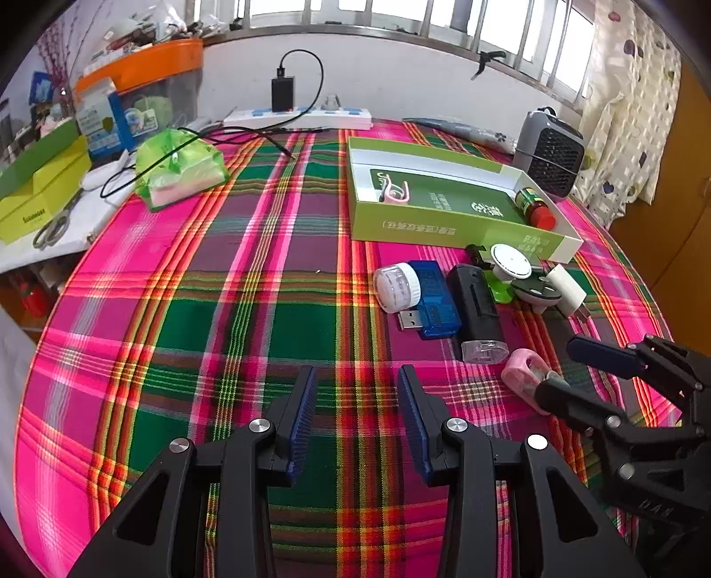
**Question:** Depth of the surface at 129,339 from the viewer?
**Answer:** 13.2 cm

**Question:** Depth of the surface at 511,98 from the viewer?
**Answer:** 50.0 cm

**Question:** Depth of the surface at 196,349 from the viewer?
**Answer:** 13.7 cm

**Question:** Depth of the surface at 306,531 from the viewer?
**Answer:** 8.8 cm

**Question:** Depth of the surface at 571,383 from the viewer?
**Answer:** 14.4 cm

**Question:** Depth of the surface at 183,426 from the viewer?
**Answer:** 10.9 cm

